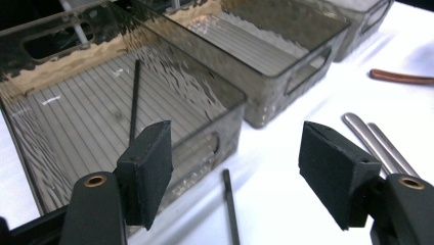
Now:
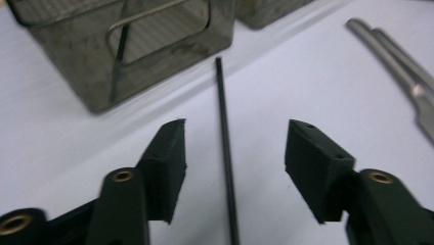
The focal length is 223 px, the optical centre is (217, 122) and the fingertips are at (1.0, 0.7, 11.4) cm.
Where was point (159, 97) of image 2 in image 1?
[170, 222]
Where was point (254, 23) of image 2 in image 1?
[256, 123]
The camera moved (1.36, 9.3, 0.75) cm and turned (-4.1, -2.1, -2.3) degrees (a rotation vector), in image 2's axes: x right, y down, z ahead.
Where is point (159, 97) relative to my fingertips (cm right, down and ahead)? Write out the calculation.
Match in image 1: (170, 222)
Lens distortion: small
Corrected for the turn = (170, 222) rotated by (4.1, 2.1, 2.3) degrees = (176, 201)
Shift in y = 201 - 97 = 104 px
Pixels from centre = 201 - 122 = 79 px
Depth = (focal length * move down - pixels from centre * move ahead) / shift = (223 * 9.3 - 79 * 0.75) / 104 = (2073.9 - 59.25) / 104 = 2014.65 / 104 = 19.4 cm
Right of the camera = (x - centre x) * depth / focal length = (159 - 217) * 19.4 / 223 = -5.0 cm
Down from the camera = (y - centre y) * depth / focal length = (97 - 122) * 19.4 / 223 = -2.2 cm
Offset = (right, down, depth) - fingertips = (-5.0, -2.2, 19.4) - (1.0, 0.7, 11.4) = (-6.0, -2.9, 8.0) cm
Between the fingers? no
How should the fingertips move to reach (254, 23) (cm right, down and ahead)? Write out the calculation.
Match in image 1: (256, 123)
Lens distortion: small
Corrected for the turn = (256, 123) rotated by (4.1, 2.1, 2.3) degrees = (265, 109)
Shift in y = 109 - 23 = 86 px
Pixels from centre = 109 - 122 = -13 px
Depth = (focal length * move down - pixels from centre * move ahead) / shift = (223 * 9.3 - (-13) * 0.75) / 86 = (2073.9 - (-9.75)) / 86 = 2083.65 / 86 = 24.2 cm
Right of the camera = (x - centre x) * depth / focal length = (254 - 217) * 24.2 / 223 = 4.0 cm
Down from the camera = (y - centre y) * depth / focal length = (23 - 122) * 24.2 / 223 = -10.7 cm
Offset = (right, down, depth) - fingertips = (4.0, -10.7, 24.2) - (1.0, 0.7, 11.4) = (3.0, -11.4, 12.8) cm
Between the fingers? no
